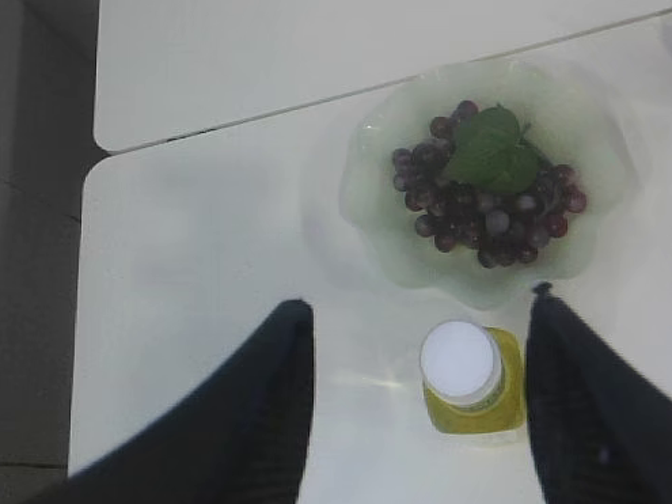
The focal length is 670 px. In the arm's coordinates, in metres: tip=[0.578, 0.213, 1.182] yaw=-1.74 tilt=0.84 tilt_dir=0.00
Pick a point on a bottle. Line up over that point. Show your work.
Bottle: at (470, 362)
Spot straight below the gripper: (514, 464)
Error right in the picture ≈ -0.011 m
Error up in the picture ≈ 0.038 m
Picture right, in the arm's axes = (cos(yaw), sin(yaw)) = (cos(-1.74), sin(-1.74)) = (-0.168, -0.986)
Picture up, in the arm's axes = (-sin(yaw), cos(yaw)) = (0.986, -0.168)
Move = error right × picture right + error up × picture up = -0.011 × (-0.168, -0.986) + 0.038 × (0.986, -0.168) = (0.039, 0.004) m
Goal = tip + move = (0.578, 0.213) + (0.039, 0.004) = (0.617, 0.217) m
Length of the move = √(0.039² + 0.004²) = 0.039 m
Lined up already (within 0.02 m)? 0.039 ≥ 0.02, so no
